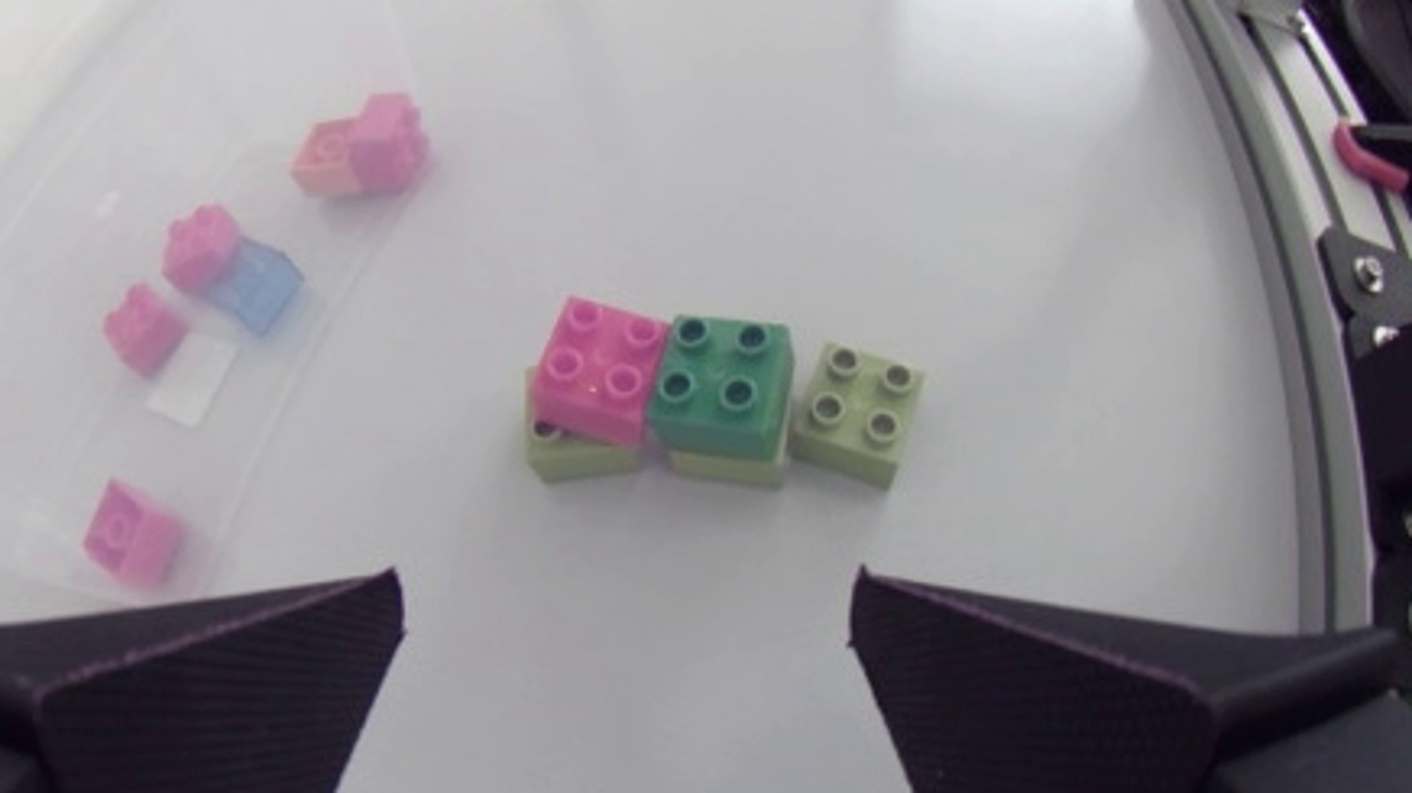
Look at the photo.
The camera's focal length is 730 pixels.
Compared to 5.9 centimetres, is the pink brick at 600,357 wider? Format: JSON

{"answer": false}

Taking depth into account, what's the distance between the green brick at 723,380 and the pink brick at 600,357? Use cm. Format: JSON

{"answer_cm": 3}

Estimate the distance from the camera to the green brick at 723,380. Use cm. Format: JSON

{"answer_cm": 18}

